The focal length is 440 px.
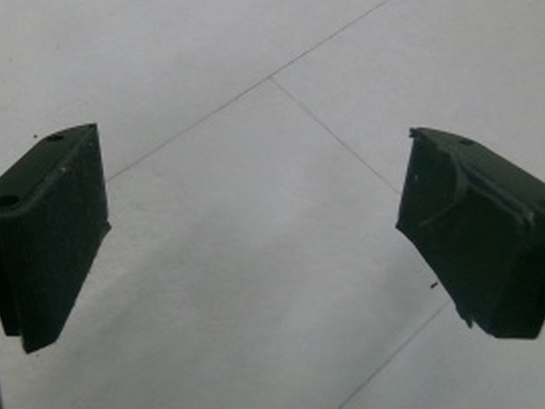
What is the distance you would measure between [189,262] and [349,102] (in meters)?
0.08

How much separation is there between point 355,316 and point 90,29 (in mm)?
145

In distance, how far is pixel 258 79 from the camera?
15.9cm

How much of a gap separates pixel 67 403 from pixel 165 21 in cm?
14.0

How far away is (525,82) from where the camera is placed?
0.537 ft

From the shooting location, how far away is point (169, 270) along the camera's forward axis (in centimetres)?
12.7

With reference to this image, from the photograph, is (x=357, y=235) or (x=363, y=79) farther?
(x=363, y=79)

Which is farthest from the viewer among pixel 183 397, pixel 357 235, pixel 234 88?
pixel 234 88

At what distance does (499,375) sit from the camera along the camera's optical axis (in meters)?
0.12

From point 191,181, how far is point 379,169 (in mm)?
61

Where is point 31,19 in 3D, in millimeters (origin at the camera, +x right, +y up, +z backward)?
(-98, 76, -168)

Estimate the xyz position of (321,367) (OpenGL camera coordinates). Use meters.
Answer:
(0.012, -0.043, -0.118)

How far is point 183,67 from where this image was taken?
16.0cm

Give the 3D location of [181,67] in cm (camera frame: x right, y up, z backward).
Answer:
(-3.4, 5.1, -16.0)

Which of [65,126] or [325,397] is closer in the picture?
[325,397]

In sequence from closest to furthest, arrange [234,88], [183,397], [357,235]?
[183,397], [357,235], [234,88]

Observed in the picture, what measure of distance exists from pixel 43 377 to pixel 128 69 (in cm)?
10.8

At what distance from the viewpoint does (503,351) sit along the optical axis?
4.88 inches

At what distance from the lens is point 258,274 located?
128mm

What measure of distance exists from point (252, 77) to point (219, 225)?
59 millimetres

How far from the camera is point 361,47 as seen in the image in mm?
169

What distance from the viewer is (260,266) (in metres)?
0.13
